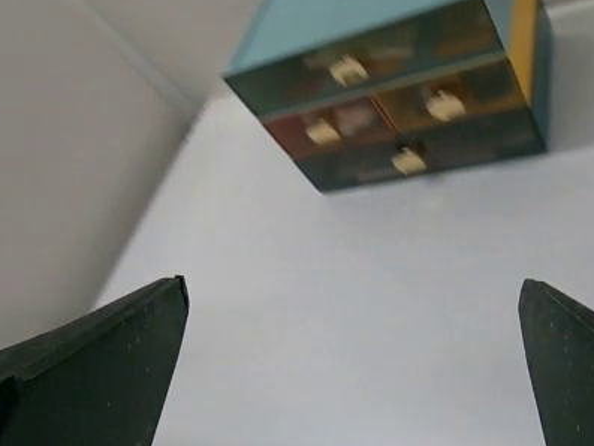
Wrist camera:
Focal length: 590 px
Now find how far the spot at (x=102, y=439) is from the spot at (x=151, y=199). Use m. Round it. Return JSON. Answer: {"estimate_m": 1.05}
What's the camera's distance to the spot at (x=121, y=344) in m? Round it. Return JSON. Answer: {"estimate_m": 0.12}
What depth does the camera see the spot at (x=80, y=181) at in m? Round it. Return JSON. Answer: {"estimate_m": 1.09}
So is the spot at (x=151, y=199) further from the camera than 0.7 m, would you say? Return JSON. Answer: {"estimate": true}
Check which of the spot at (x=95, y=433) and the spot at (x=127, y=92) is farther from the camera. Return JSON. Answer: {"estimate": "spot at (x=127, y=92)"}
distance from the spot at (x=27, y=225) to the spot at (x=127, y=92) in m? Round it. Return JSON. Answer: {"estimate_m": 0.34}
